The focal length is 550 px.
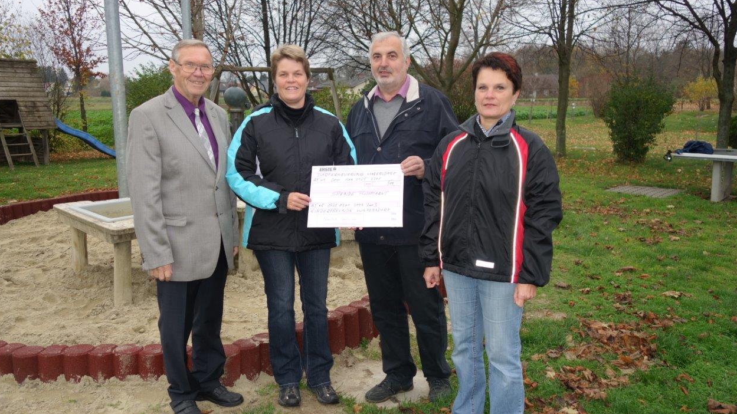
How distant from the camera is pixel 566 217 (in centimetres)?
867

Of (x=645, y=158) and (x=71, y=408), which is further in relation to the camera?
(x=645, y=158)

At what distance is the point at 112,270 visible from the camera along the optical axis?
18.5 feet

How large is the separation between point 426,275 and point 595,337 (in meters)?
2.12

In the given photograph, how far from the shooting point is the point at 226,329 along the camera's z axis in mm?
4399

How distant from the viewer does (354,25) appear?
56.8 feet

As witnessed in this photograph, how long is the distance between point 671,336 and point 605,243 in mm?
3028

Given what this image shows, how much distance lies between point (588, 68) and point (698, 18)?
85.2ft

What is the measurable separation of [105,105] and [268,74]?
1472 inches

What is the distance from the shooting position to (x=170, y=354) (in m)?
3.22

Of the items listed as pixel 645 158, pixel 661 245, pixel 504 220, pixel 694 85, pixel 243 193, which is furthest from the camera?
pixel 694 85

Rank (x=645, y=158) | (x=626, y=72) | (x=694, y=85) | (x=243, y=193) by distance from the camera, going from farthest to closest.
(x=694, y=85) → (x=626, y=72) → (x=645, y=158) → (x=243, y=193)

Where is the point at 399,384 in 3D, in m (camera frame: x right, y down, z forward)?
(0.20, 1.17, 3.65)

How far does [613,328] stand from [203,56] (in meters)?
3.75

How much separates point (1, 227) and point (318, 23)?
1388cm

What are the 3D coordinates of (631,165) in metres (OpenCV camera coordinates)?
(6.86, -1.09, 14.48)

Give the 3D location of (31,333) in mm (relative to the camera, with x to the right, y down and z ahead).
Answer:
(-2557, 960, 4220)

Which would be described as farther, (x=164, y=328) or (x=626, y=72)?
(x=626, y=72)

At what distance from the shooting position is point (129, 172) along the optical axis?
3011 mm

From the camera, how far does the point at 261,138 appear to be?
326 centimetres

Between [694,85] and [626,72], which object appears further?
[694,85]

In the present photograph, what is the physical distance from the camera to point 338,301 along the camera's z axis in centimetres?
500

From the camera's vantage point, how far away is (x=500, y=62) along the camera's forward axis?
8.73 ft
